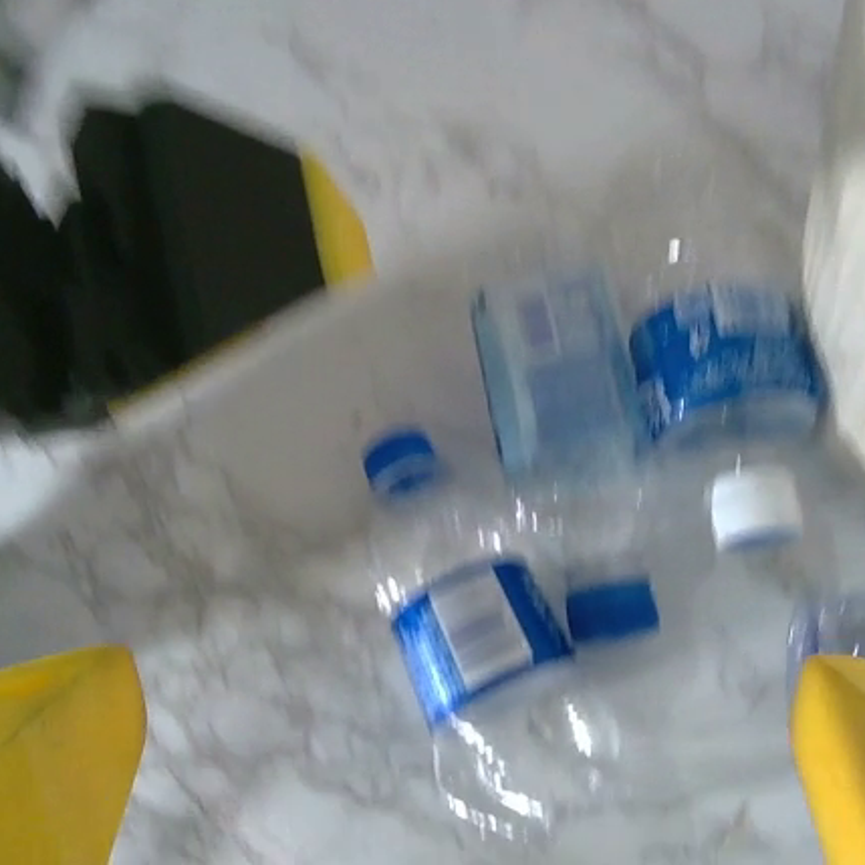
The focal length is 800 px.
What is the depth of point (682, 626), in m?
0.30
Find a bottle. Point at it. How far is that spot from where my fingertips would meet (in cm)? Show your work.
Where the fingertips would meet: at (468, 694), depth ≈ 9.3 cm
Bottle: at (525, 738), depth ≈ 30.0 cm
Ahead = object depth - fingertip depth = 30.0 - 9.3 = 20.7 cm
Right of the fingertips ≈ 2.3 cm
Down from the fingertips ≈ 9.7 cm
Straight-line distance = √(ahead² + right² + down²) = √(20.7² + 2.3² + 9.7²) = 23.0 cm
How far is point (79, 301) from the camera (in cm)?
15.5
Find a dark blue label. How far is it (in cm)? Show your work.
Location: (478, 628)
Edge pixels: (408, 667), (543, 597)
Apparent size = √((543 - 408)² + (667 - 597)²) = 152 px
True size ≈ 5.2 cm
Depth = focal length × true size / apparent size = 800 × 5.2 / 152 = 27.4 cm
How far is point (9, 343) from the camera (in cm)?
15.3
